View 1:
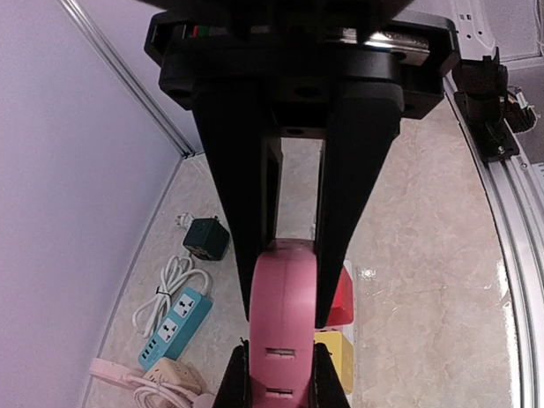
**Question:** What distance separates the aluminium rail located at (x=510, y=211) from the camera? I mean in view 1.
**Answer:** The estimated depth of the aluminium rail located at (x=510, y=211) from the camera is 0.342 m.

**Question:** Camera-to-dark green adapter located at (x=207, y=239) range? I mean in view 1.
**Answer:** The range from the camera to the dark green adapter located at (x=207, y=239) is 0.519 m.

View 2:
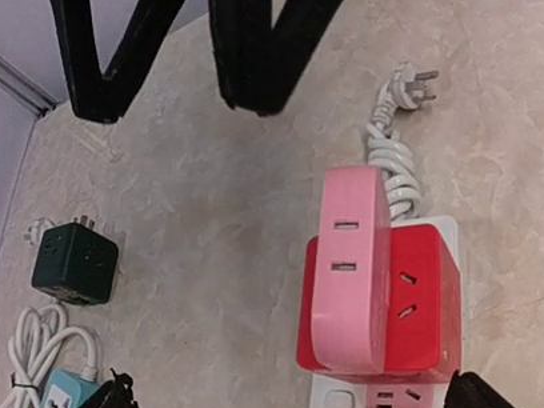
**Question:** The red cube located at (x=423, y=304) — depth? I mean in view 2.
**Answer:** The camera is separated from the red cube located at (x=423, y=304) by 0.170 m.

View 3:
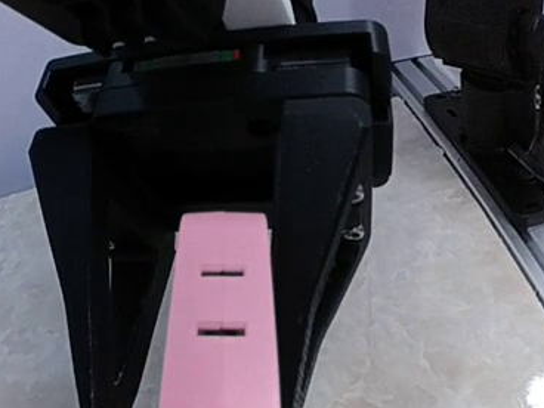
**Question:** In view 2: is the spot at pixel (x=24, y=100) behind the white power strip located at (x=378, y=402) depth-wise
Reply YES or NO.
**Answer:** YES

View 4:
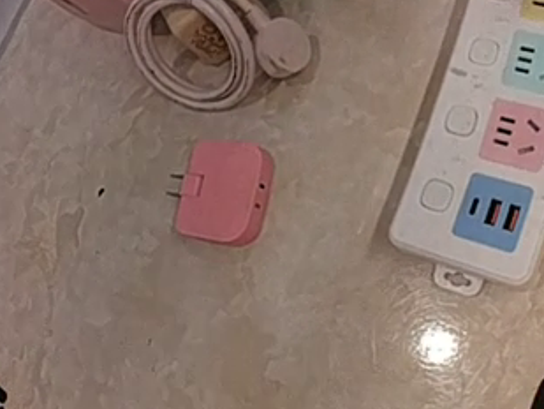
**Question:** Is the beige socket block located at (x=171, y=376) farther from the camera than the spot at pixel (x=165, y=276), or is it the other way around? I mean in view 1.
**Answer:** Depth comparison of the beige socket block located at (x=171, y=376) and the spot at pixel (x=165, y=276): the farther is the spot at pixel (x=165, y=276).

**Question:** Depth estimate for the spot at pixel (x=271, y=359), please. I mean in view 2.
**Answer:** The distance from the camera to the spot at pixel (x=271, y=359) is 0.293 m.

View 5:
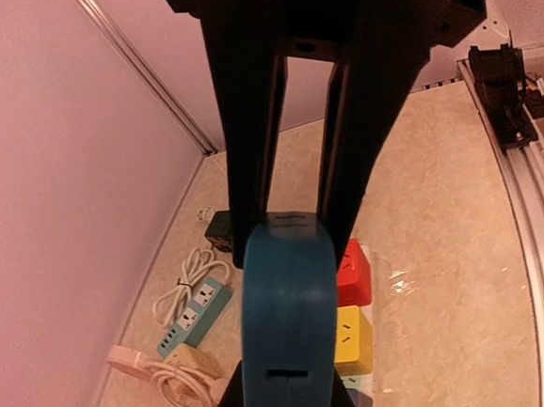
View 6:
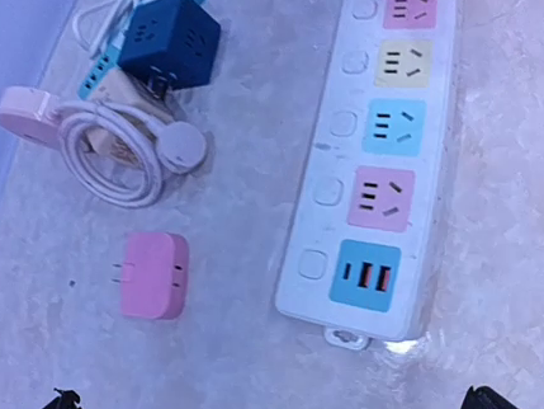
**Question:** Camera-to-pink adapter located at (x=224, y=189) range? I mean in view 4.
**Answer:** The depth at the pink adapter located at (x=224, y=189) is 0.388 m.

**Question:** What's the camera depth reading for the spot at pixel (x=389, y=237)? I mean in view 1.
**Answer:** The estimated depth of the spot at pixel (x=389, y=237) from the camera is 0.420 m.

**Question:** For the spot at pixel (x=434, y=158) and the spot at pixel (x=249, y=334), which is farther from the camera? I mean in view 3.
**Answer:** Comparing the spot at pixel (x=249, y=334) and the spot at pixel (x=434, y=158), the more distant object is the spot at pixel (x=434, y=158).

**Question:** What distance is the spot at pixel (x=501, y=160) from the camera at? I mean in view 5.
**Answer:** The camera's distance to the spot at pixel (x=501, y=160) comes out to 0.416 m.

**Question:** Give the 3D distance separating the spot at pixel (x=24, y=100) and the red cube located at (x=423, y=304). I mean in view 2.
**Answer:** The real-world distance between the spot at pixel (x=24, y=100) and the red cube located at (x=423, y=304) is approximately 0.757 m.

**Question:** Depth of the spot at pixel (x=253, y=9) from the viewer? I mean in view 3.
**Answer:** From where the picture was taken, the spot at pixel (x=253, y=9) is about 0.129 m away.

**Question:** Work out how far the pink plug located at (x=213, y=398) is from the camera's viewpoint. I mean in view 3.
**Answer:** Along the camera's viewing axis, the pink plug located at (x=213, y=398) is 0.066 m out.

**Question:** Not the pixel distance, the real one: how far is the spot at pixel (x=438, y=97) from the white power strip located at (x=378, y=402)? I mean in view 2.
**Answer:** The distance separating the spot at pixel (x=438, y=97) and the white power strip located at (x=378, y=402) is roughly 0.209 m.

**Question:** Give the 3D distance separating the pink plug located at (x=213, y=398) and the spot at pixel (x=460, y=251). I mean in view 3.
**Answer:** The segment joining the pink plug located at (x=213, y=398) and the spot at pixel (x=460, y=251) has a length of 0.299 m.

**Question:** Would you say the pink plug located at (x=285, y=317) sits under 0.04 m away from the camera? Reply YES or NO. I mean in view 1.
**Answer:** NO

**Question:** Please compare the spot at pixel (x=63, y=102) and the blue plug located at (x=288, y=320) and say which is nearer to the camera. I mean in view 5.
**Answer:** Of the blue plug located at (x=288, y=320) and the spot at pixel (x=63, y=102), the one nearer the lens is the blue plug located at (x=288, y=320).

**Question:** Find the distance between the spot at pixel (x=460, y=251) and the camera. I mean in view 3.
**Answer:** The spot at pixel (x=460, y=251) appears at a camera distance of 0.333 m.

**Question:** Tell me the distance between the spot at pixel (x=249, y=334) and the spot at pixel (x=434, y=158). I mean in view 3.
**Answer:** The spot at pixel (x=434, y=158) lies at a distance from the spot at pixel (x=249, y=334) of about 0.382 m.

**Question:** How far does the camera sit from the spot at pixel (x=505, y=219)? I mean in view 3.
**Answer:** The distance between the lens and the spot at pixel (x=505, y=219) is 0.348 m.

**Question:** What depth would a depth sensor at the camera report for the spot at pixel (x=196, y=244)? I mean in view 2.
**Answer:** Relative to the camera, the spot at pixel (x=196, y=244) sits at a depth of 0.375 m.

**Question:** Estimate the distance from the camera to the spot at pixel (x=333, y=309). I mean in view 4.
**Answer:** The depth at the spot at pixel (x=333, y=309) is 0.354 m.

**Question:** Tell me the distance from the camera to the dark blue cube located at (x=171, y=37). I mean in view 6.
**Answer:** The camera sees the dark blue cube located at (x=171, y=37) at a depth of 0.318 m.

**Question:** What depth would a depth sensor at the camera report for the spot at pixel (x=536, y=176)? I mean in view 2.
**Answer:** The camera's distance to the spot at pixel (x=536, y=176) comes out to 0.251 m.

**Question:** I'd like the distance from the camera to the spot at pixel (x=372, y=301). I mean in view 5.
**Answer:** The distance from the camera to the spot at pixel (x=372, y=301) is 0.375 m.

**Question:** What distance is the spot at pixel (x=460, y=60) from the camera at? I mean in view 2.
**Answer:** The camera sees the spot at pixel (x=460, y=60) at a depth of 0.317 m.

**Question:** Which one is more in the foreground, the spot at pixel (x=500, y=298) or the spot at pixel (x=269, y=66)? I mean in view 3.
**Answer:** In the comparison between the spot at pixel (x=500, y=298) and the spot at pixel (x=269, y=66), the closer to the camera is the spot at pixel (x=269, y=66).

